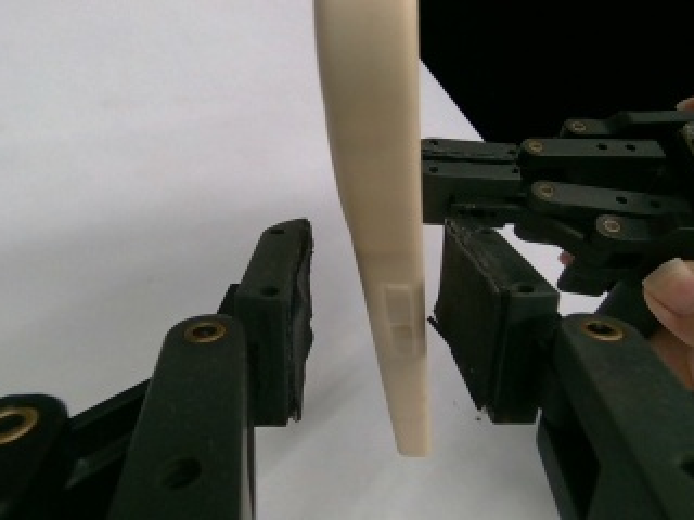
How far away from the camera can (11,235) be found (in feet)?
0.622

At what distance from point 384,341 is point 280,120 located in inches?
10.00

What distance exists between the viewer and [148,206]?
9.11 inches

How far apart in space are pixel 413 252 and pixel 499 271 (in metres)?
0.019

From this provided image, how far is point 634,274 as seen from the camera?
14.8 cm

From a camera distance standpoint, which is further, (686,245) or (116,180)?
(116,180)

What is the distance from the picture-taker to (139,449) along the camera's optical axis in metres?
0.052

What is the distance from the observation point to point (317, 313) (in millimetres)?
258

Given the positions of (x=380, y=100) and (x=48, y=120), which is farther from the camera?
(x=48, y=120)

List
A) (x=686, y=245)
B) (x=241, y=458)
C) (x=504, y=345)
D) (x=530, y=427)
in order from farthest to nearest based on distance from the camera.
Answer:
(x=530, y=427) > (x=686, y=245) > (x=504, y=345) > (x=241, y=458)

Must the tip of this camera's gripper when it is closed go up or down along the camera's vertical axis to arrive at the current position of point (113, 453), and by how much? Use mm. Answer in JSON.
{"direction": "down", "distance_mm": 25}

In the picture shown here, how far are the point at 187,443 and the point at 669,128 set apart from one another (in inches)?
7.74

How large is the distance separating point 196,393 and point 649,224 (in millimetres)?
143

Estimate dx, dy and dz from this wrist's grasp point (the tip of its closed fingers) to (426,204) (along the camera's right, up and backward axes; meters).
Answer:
(0.017, 0.021, -0.051)

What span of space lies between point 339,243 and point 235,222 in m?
0.069

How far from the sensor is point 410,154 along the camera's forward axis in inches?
2.71

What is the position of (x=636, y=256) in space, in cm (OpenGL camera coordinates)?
(9.1, 0.1, -14.6)

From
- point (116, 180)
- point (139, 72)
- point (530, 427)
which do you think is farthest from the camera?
point (530, 427)

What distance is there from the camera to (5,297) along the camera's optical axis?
0.177 m

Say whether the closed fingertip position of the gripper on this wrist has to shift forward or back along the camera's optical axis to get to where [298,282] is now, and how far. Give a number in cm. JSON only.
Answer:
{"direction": "back", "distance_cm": 2.0}

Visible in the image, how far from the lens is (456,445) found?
0.874 feet

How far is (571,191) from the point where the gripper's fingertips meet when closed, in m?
0.078

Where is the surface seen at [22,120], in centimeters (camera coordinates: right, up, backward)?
(-15.0, 6.5, -21.7)

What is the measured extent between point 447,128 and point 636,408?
0.435 meters

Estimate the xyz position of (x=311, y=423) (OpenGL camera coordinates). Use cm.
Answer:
(-1.7, -7.7, -22.3)

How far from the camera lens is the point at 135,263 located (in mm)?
213

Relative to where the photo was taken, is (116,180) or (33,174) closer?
(33,174)
